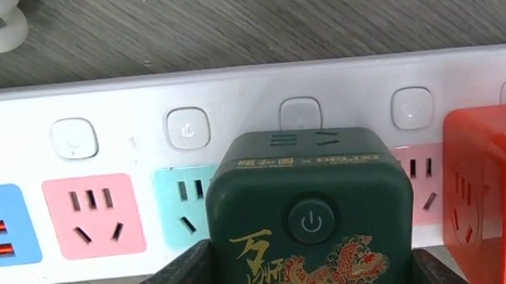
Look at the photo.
(1) Does the white power strip at (150, 125) lie closer than 0.19 m to the tips of the claw? Return JSON.
Solution: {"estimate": true}
(2) how far from the dark green dragon-printed cube plug at (310, 189) are the gripper tips right now
Give it in m. A rough figure will do. Return JSON.
Solution: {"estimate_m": 0.03}
